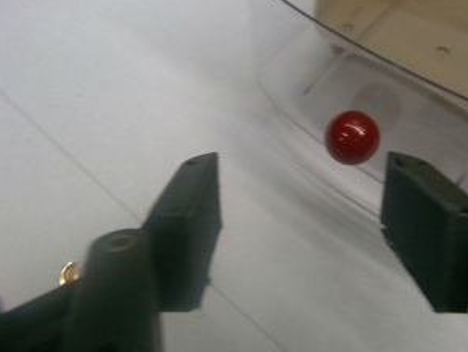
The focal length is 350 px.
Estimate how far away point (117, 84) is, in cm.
19.8
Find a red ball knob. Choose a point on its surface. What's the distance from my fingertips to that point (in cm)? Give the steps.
Where the fingertips would meet: pixel (298, 179), depth: about 11.2 cm
Red ball knob: pixel (352, 136), depth: about 9.2 cm
Ahead = object depth - fingertip depth = 9.2 - 11.2 = -2.0 cm
Right of the fingertips: about 1.3 cm
Down from the fingertips: about -1.3 cm
Straight-line distance = sqrt(ahead^2 + right^2 + down^2) = sqrt((-2.0)^2 + 1.3^2 + (-1.3)^2) = 2.7 cm
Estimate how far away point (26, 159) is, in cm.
17.7
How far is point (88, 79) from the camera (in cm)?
20.1
